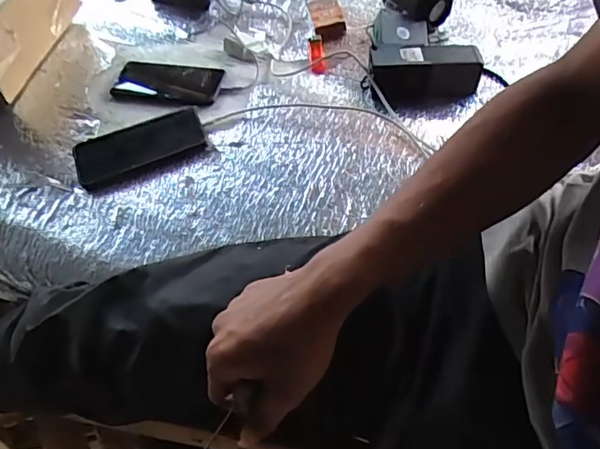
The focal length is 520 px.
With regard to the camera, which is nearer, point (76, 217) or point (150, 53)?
point (76, 217)

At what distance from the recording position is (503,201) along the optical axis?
1.142ft

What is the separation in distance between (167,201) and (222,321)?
0.327 metres

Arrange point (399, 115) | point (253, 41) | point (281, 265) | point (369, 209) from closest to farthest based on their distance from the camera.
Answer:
point (281, 265) < point (369, 209) < point (399, 115) < point (253, 41)

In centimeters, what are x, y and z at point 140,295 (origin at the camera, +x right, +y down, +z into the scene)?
(-14.7, 6.6, 48.7)

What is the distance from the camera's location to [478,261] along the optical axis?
0.365 m

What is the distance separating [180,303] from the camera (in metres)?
0.465

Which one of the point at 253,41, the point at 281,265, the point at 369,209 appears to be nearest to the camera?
the point at 281,265

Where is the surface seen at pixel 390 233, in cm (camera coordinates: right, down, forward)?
(5.7, 0.5, 32.7)

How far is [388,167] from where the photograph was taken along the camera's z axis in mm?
640

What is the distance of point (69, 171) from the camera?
0.692 metres

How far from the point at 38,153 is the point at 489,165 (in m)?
0.617

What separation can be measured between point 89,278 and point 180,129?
0.744ft

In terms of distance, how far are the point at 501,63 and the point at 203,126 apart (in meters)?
0.442

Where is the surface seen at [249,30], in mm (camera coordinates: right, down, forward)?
(-82, -321, 863)

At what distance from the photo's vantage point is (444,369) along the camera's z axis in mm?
376

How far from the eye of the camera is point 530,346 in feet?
1.075

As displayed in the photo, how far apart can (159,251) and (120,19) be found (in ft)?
1.624

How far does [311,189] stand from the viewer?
2.085ft

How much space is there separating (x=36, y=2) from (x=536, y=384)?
861 millimetres

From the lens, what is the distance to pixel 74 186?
2.225 feet

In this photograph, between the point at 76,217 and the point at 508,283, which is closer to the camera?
the point at 508,283

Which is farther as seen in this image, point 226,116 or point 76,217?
point 226,116
